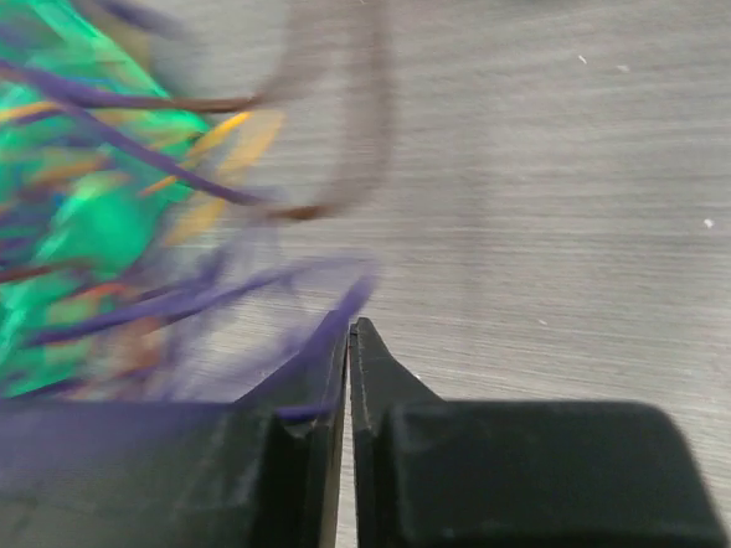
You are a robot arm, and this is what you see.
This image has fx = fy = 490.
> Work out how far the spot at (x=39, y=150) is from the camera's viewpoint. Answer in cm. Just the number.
34.2
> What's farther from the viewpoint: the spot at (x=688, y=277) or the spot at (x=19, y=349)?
spot at (x=19, y=349)
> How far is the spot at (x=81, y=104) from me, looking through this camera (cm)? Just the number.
34.7
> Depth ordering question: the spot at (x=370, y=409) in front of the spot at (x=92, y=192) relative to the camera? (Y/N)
Y
